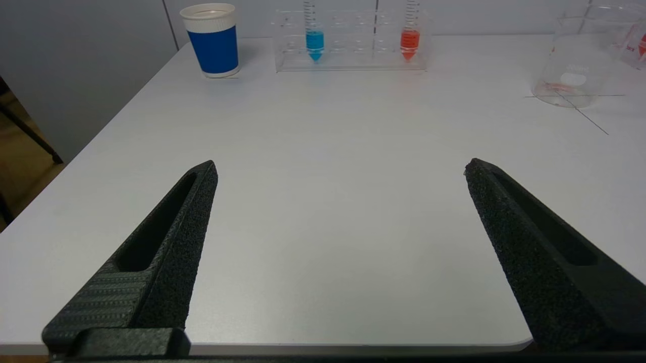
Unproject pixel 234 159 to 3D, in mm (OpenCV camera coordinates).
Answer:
(-92, -21, 352)

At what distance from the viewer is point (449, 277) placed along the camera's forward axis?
0.24 m

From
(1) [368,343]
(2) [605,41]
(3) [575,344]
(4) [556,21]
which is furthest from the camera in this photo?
(4) [556,21]

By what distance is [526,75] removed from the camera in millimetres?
499

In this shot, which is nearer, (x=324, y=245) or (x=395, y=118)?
(x=324, y=245)

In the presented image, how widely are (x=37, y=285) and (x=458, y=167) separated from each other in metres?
0.38

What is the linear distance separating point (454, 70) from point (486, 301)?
0.40 meters

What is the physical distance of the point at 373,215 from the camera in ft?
0.94

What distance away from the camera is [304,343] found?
0.679 feet

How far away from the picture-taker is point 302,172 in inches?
13.11

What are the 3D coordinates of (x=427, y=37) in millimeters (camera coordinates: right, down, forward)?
(204, -269, 612)

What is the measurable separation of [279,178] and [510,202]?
0.825 ft

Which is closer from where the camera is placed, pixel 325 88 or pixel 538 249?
pixel 538 249

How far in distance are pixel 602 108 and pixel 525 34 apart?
11.89 inches

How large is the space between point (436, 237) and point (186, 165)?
0.26 m

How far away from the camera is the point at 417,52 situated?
0.53 meters

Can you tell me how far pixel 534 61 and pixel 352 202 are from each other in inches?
18.29

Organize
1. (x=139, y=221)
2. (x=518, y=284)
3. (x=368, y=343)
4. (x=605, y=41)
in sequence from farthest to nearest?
1. (x=605, y=41)
2. (x=139, y=221)
3. (x=368, y=343)
4. (x=518, y=284)

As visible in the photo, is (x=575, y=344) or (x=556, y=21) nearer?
(x=575, y=344)

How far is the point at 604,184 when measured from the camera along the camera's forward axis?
1.013 ft

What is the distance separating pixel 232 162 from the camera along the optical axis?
349mm

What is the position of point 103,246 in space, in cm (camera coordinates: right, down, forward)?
(-18.1, 5.7, 27.1)

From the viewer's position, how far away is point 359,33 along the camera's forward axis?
53.7 centimetres
